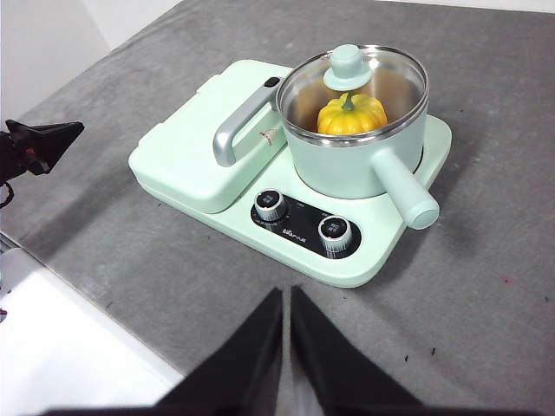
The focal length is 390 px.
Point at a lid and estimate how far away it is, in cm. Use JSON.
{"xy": [397, 77], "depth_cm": 43.2}
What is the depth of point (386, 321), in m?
0.398
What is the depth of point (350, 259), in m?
0.388
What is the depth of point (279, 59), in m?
0.763
